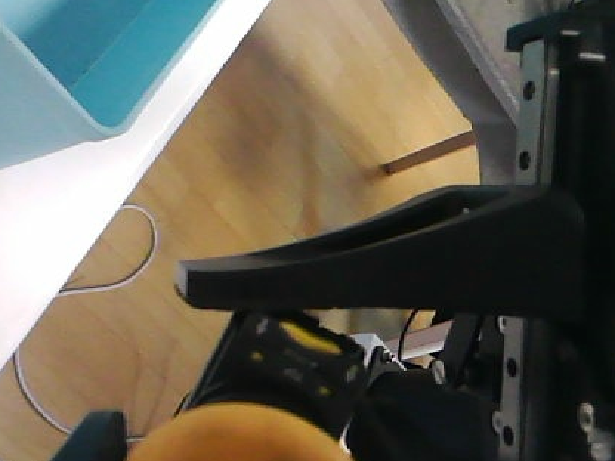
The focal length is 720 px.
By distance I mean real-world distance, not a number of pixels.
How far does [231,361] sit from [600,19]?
0.098m

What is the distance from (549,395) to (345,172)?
173.1 cm

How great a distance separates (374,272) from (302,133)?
5.389 feet

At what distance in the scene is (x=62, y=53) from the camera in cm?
39.4

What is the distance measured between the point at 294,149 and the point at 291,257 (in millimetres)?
1604

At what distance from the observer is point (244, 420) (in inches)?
3.72

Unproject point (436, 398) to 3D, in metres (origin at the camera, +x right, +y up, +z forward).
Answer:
(0.030, -0.039, 0.174)

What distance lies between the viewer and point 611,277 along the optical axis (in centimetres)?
14.7

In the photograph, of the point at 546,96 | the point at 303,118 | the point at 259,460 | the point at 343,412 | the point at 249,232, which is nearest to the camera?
the point at 259,460

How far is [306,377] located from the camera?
0.134 m

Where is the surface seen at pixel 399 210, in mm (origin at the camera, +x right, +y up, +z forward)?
(21, 5, 165)

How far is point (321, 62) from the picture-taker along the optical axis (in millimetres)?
1874

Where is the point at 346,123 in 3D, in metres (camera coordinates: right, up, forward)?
(0.103, 0.283, 1.914)

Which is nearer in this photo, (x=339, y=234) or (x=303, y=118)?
(x=339, y=234)

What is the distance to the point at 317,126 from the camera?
1.816m

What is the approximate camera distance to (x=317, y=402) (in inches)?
5.20

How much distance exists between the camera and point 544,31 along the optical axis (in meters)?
0.155

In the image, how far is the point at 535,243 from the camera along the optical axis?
14.4 centimetres

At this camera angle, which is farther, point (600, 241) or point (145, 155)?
point (145, 155)

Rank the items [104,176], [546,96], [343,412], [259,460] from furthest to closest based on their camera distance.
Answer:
[104,176] → [546,96] → [343,412] → [259,460]

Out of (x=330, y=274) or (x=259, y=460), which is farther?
(x=330, y=274)

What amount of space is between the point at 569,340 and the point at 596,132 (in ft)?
0.138
